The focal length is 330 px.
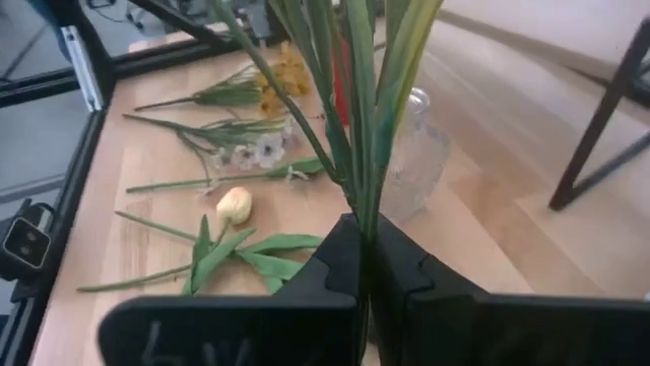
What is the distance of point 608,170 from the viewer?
35.2 cm

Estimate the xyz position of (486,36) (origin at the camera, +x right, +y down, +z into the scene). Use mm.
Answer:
(153, -136, 308)

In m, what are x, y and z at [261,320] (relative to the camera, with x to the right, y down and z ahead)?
(-0.007, 0.014, 0.034)

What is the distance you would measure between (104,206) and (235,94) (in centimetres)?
24.4

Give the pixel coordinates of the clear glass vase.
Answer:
(411,153)

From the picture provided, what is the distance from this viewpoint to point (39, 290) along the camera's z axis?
1.042ft

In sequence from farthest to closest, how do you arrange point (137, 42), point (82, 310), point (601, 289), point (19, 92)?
point (137, 42) > point (19, 92) > point (82, 310) > point (601, 289)

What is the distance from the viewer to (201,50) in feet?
2.150

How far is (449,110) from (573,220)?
0.208 m

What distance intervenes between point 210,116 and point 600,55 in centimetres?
46.8

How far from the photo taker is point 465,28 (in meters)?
0.326

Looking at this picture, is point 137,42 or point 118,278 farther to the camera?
point 137,42

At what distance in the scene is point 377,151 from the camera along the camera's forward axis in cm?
9.5

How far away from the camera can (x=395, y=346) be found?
2.61 inches

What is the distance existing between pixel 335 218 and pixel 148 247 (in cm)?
19.9

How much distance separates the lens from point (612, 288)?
266 mm

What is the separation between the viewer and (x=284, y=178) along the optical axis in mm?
398

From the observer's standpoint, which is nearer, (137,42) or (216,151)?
(216,151)
